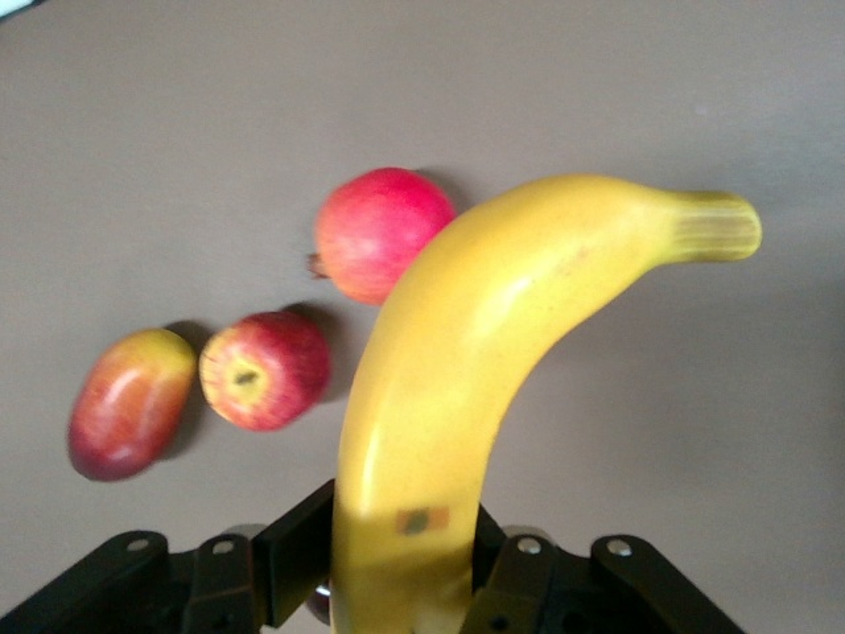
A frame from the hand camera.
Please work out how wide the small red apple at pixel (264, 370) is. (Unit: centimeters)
7.6 cm
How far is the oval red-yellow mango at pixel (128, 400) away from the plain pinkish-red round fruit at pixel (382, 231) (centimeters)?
20.4 cm
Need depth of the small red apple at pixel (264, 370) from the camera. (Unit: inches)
11.1 in
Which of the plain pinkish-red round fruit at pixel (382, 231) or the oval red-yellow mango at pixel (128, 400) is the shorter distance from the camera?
the plain pinkish-red round fruit
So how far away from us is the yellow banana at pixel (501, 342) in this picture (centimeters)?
10.6 cm
